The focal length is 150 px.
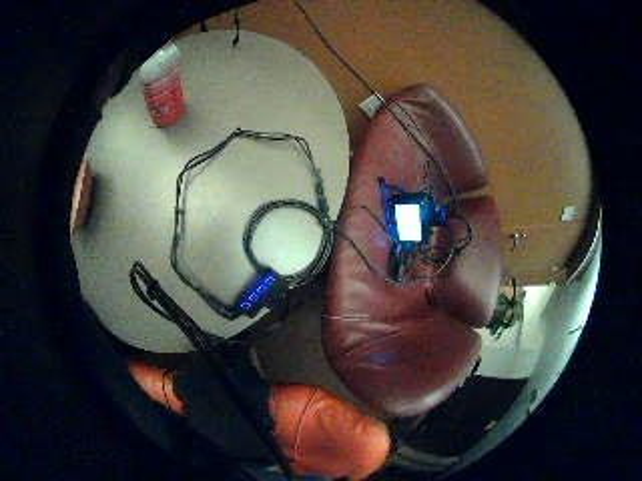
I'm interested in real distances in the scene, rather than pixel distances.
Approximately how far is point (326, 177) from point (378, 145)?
0.212m

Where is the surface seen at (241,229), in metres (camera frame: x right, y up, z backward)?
(-0.136, 0.004, -0.226)

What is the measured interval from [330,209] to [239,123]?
256 millimetres

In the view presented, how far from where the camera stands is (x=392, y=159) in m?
0.399

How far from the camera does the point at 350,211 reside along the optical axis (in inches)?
13.08

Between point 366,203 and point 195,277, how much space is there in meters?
0.361

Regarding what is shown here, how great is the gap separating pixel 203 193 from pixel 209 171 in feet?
0.128

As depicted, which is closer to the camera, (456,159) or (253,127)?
(253,127)

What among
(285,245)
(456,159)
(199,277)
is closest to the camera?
(199,277)

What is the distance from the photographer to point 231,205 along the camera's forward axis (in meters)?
0.218

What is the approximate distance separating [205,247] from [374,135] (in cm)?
50.0

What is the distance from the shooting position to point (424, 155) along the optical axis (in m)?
0.442

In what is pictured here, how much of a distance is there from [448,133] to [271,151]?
1.910ft

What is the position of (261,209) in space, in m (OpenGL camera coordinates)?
(-0.105, 0.036, -0.235)

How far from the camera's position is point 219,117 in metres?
0.198

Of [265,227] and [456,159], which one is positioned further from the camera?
[456,159]

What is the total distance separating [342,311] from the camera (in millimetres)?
281

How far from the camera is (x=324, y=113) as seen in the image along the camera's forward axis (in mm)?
336

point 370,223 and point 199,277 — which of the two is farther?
point 370,223

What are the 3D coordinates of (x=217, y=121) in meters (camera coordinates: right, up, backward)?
(-0.199, 0.204, -0.197)

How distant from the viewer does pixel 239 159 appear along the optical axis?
0.743 feet

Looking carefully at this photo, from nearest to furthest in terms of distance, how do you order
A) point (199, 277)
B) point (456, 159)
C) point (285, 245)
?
point (199, 277) < point (285, 245) < point (456, 159)

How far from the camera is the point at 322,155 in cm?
32.3
